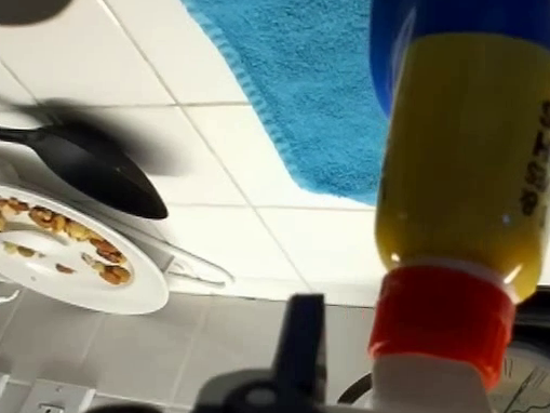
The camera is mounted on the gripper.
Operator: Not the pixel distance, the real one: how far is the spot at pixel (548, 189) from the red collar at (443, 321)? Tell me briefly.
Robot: ~41 mm
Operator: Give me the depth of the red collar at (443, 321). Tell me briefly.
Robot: Approximately 171 mm.
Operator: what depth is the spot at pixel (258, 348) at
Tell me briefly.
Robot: About 744 mm from the camera.
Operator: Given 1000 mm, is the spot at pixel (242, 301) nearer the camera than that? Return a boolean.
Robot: true
